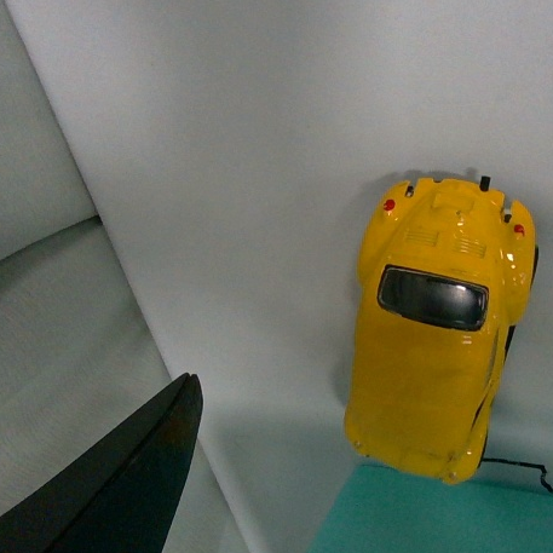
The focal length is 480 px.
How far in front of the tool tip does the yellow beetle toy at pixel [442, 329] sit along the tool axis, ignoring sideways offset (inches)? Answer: 0.7 inches
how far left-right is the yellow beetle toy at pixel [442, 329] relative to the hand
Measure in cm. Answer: 1.5 centimeters right
